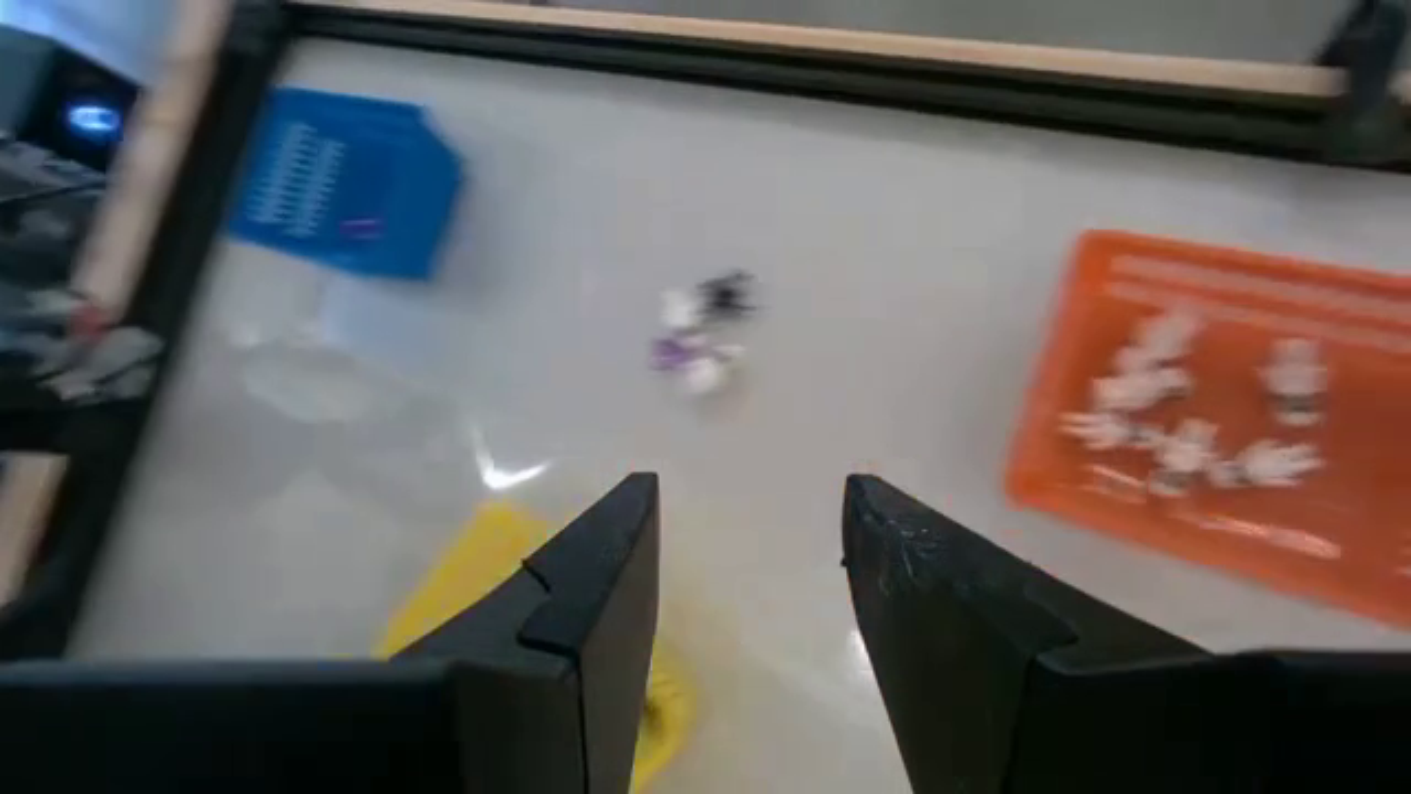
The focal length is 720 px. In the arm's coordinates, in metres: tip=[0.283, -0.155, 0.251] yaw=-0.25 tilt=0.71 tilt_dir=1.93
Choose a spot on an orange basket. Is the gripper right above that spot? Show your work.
Orange basket: at (1315, 537)
Where the gripper would land: (962, 534)
Error right in the image ≈ 0.131 m
Error up in the image ≈ -0.003 m
Image right, in the arm's axes = (cos(yaw), sin(yaw)) = (cos(-0.25), sin(-0.25)) = (0.969, -0.247)
Image up, in the arm's axes = (-sin(yaw), cos(yaw)) = (0.247, 0.969)
Move = error right · image right + error up · image up = 0.131 · (0.969, -0.247) + (-0.003) · (0.247, 0.969) = (0.126, -0.035) m
Goal = tip + move = (0.283, -0.155) + (0.126, -0.035) = (0.409, -0.190) m
Distance to move = √(0.126² + (-0.035)²) = 0.131 m
Lined up (within 0.02 m)? 0.131 ≥ 0.02, so no
